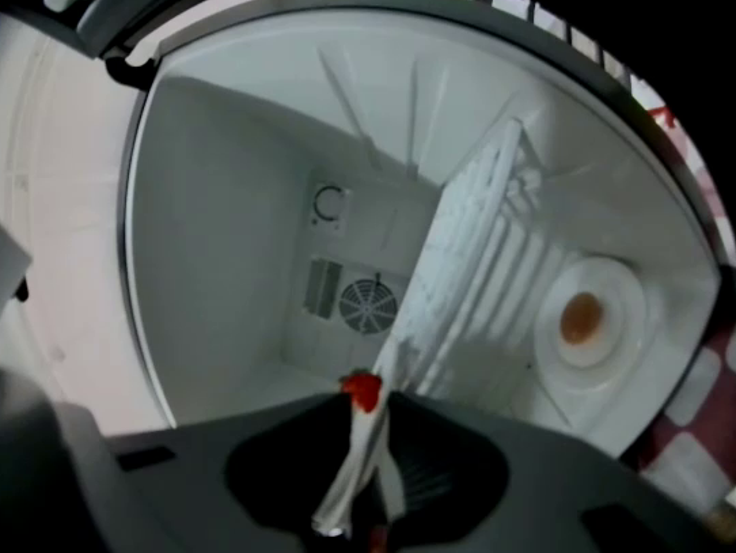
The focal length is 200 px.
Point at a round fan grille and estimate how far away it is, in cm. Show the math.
Location: (367, 303)
Opposite edges: (368, 279), (368, 333)
Span in the image = 333 − 279 = 54 px
Physical span ≈ 7.8 cm
Depth = focal length × physical span / span in the image = 200 × 7.8 / 54 = 28.9 cm
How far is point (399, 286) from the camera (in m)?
0.267
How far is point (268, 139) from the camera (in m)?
0.148
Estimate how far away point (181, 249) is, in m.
0.116
